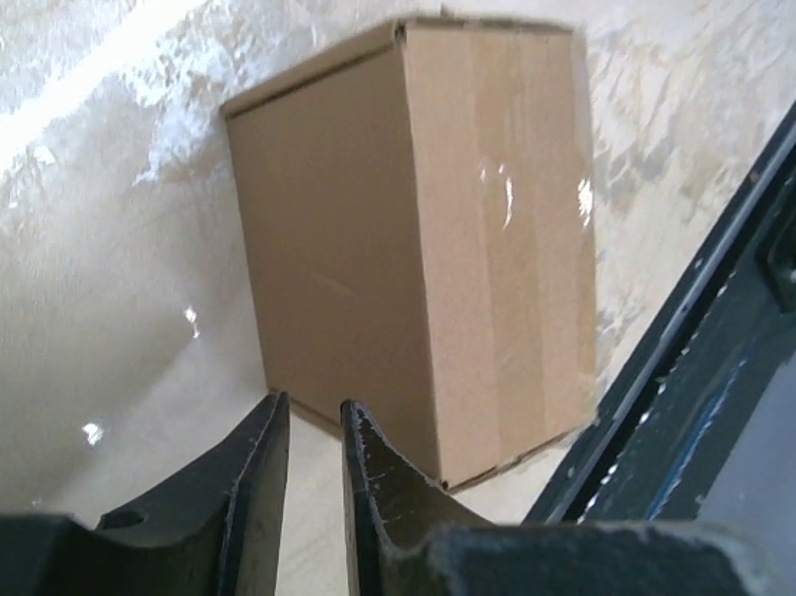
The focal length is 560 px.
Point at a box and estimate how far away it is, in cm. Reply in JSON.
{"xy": [414, 164], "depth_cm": 11.9}
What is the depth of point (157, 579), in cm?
4.4
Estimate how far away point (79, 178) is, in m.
0.179
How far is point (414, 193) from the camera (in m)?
0.121
